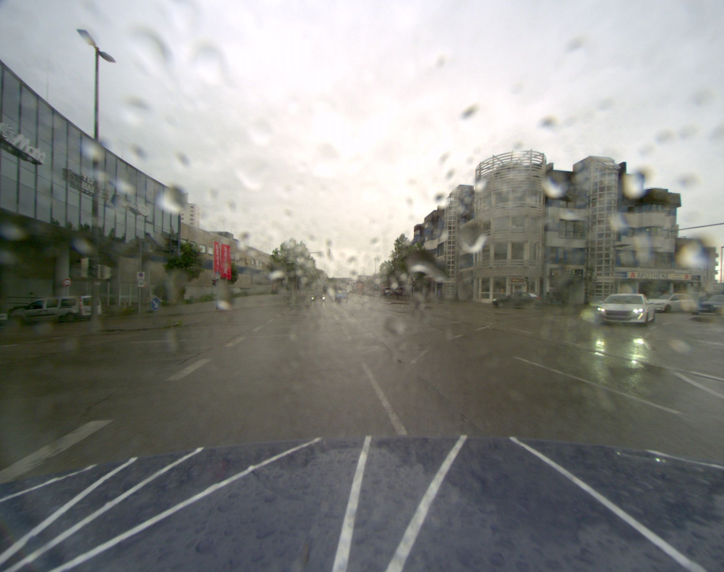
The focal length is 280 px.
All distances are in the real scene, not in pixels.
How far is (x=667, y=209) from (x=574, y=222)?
12719 millimetres

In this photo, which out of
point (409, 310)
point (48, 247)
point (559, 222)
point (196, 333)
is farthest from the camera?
point (559, 222)

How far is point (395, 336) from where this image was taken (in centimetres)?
1023

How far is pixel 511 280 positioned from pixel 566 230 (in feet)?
39.5

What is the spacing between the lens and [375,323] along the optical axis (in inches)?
549

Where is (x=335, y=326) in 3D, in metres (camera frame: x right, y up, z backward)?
(-1.18, -1.85, -12.61)

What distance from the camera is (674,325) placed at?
43.8 ft

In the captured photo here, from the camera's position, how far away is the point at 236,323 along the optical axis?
47.4 feet

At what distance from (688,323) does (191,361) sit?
74.3 feet

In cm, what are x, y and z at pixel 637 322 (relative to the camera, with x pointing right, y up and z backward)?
(1227, -163, -1217)

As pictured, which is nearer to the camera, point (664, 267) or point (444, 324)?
point (444, 324)

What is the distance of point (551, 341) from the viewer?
369 inches

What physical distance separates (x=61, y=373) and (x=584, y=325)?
18.6m

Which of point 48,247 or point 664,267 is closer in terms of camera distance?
point 48,247

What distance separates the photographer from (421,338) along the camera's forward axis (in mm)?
9787

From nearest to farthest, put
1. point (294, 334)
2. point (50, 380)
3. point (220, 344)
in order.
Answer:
point (50, 380), point (220, 344), point (294, 334)

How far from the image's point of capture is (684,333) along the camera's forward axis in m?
10.6

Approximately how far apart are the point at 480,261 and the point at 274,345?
32.0 metres

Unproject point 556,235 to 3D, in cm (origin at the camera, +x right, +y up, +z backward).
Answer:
(2372, 605, -3388)

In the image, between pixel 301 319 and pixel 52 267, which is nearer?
pixel 301 319

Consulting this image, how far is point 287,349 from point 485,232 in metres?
32.8

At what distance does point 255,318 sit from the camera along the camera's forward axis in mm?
17131

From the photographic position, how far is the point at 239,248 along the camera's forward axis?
59367mm
